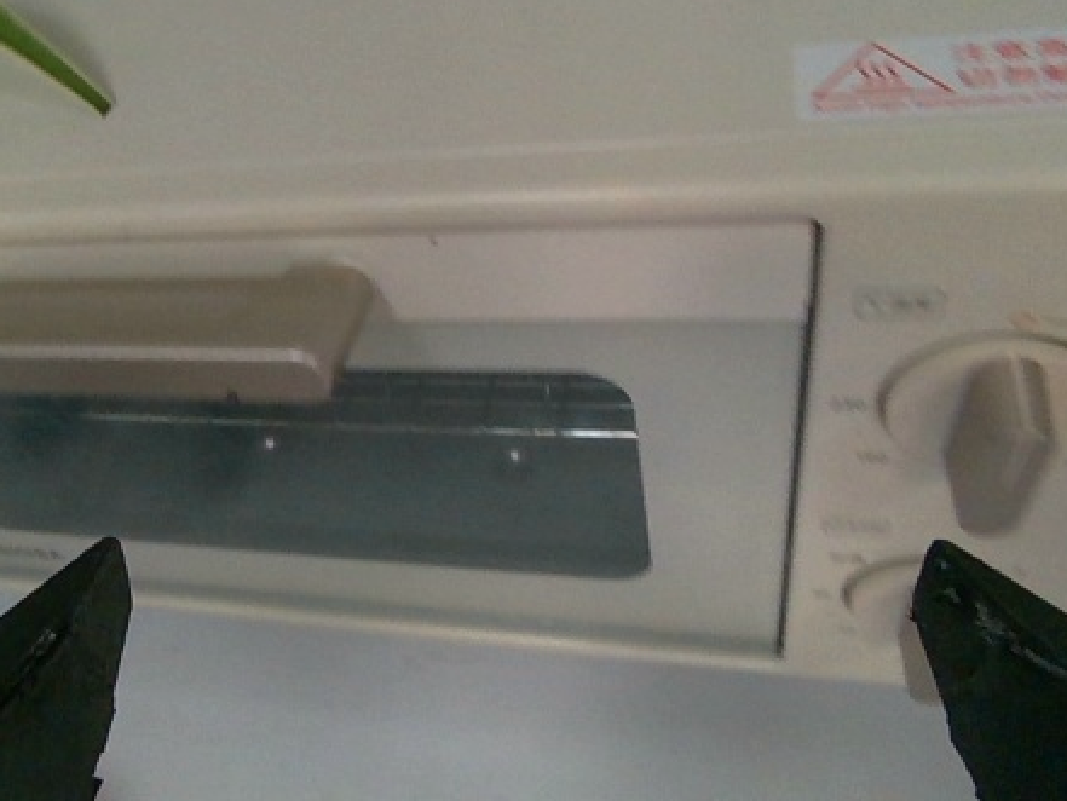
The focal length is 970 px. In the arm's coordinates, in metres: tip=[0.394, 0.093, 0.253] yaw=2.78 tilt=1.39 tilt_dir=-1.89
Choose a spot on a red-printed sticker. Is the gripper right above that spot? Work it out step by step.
Red-printed sticker: at (990, 73)
Going straight down, the gripper lands at: (525, 650)
Gap right in the image: about 0.088 m
Gap up in the image: about 0.091 m
Image right, in the arm's axes = (cos(yaw), sin(yaw)) = (cos(2.78), sin(2.78)) = (-0.935, 0.354)
Image up, in the arm's axes = (-sin(yaw), cos(yaw)) = (-0.354, -0.935)
Move = gap right * image right + gap up * image up = 0.088 * (-0.935, 0.354) + 0.091 * (-0.354, -0.935) = (-0.114, -0.054) m
Goal = tip + move = (0.394, 0.093) + (-0.114, -0.054) = (0.280, 0.039) m
Length of the move = sqrt((-0.114)^2 + (-0.054)^2) = 0.126 m
Lined up (within 0.02 m)? 0.126 >= 0.02, so no
